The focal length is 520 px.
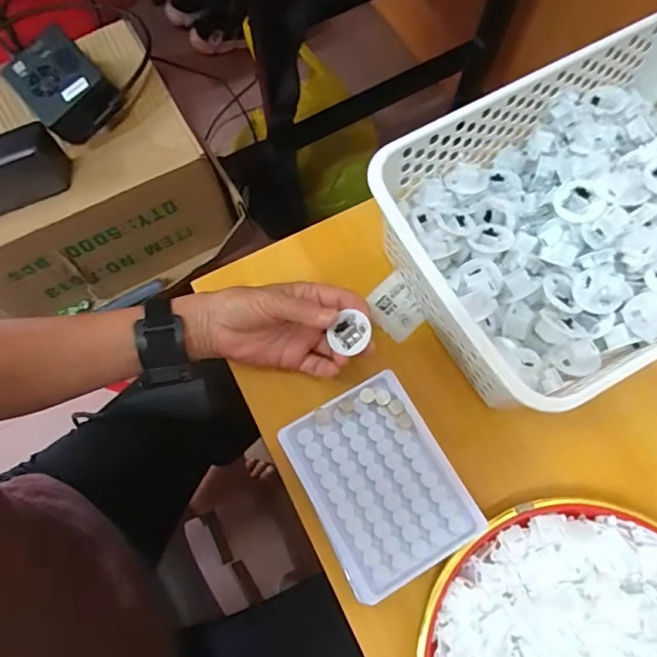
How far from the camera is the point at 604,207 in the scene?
35.7 centimetres

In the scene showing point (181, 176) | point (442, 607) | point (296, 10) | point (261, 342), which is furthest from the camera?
point (296, 10)

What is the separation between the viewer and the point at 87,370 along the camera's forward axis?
38.1cm

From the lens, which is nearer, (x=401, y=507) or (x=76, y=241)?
(x=401, y=507)

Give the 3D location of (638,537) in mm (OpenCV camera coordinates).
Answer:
(213, 144, 355)

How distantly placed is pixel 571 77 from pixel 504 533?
342 mm

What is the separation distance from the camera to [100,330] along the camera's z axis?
0.38 meters

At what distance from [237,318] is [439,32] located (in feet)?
2.90

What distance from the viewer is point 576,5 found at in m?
0.71

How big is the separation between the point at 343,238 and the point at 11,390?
0.29m

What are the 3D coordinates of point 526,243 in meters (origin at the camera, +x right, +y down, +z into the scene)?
(0.145, -0.062, 0.379)

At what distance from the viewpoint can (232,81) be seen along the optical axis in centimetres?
106.6

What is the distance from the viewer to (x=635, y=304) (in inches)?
13.13

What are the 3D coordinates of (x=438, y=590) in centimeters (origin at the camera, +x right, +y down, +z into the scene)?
(7.3, 17.5, 34.6)

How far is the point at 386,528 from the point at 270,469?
538 millimetres

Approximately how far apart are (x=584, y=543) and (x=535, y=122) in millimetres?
321

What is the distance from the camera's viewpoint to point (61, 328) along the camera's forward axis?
1.218 ft

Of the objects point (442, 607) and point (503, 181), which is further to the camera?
point (503, 181)

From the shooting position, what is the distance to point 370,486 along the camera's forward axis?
364 millimetres

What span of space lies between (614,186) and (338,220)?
21.9 cm

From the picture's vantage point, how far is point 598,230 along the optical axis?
1.171 ft

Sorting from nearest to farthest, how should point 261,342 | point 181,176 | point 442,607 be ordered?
point 442,607
point 261,342
point 181,176

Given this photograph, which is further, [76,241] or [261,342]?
[76,241]
